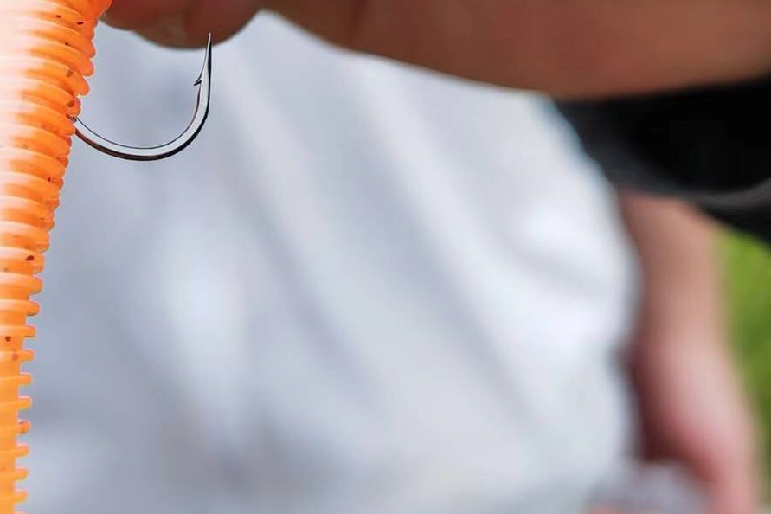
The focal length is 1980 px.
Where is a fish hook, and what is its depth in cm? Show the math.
Pixel: (166, 145)
Edge pixels: (99, 151), (208, 94)
Size in pixels = sqrt((208 - 99)^2 + (151 - 94)^2) = 123 px
True size: about 1.2 cm
Distance from the camera = focal length * true size / size in pixels = 1980 * 1.2 / 123 = 19.3 cm
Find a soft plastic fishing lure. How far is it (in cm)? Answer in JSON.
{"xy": [12, 228], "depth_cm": 16.9}
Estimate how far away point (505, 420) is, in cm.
28.6
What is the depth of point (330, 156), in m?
0.278
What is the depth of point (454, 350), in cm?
28.5
